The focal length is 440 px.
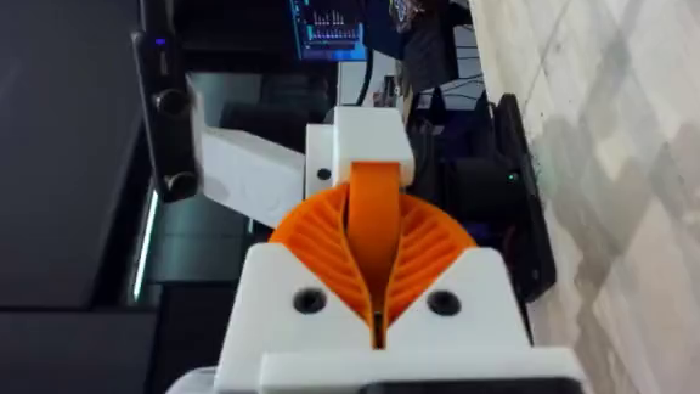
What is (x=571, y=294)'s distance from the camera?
13.23 inches

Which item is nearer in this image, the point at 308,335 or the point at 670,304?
the point at 308,335

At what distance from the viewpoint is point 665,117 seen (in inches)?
9.33

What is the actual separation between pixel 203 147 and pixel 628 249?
0.933ft

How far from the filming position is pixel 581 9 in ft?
1.080

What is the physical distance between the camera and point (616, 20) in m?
0.282

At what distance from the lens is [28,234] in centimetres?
161.7

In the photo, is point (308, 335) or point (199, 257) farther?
point (199, 257)

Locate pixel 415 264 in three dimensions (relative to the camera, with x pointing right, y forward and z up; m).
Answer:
(0.019, 0.127, -0.019)

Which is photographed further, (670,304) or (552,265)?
(552,265)

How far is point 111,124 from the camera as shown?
181.1 centimetres

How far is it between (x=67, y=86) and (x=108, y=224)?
65.6 centimetres

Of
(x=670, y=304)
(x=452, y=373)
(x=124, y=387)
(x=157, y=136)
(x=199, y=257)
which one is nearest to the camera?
(x=452, y=373)

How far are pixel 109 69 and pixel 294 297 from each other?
7.006 ft

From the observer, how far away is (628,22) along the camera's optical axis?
27.0 centimetres

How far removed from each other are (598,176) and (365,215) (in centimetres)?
23.5

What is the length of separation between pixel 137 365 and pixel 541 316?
1.470m

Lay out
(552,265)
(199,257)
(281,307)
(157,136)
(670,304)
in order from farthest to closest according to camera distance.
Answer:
1. (199,257)
2. (552,265)
3. (157,136)
4. (670,304)
5. (281,307)

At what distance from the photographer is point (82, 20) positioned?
200.0cm

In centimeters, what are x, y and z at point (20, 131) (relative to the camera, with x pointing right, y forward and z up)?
(-128.3, 176.4, 25.4)

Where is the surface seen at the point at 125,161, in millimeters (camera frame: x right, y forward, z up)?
(-872, 1756, 140)

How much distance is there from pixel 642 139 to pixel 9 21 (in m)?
2.499

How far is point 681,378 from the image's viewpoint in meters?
0.223
